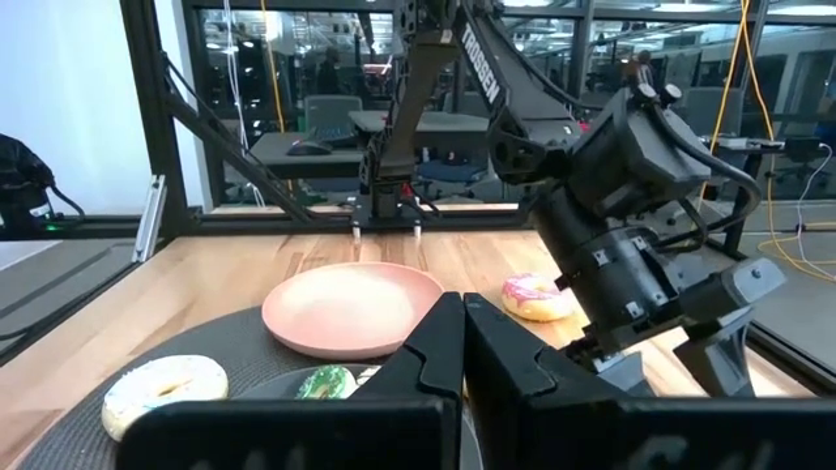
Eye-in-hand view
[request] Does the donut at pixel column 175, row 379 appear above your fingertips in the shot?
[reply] no
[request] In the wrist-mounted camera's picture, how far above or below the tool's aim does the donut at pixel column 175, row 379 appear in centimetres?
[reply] 17 centimeters down
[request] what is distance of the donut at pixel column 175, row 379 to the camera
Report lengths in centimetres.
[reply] 33 centimeters
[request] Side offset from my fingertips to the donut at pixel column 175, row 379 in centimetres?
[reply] 21 centimeters left
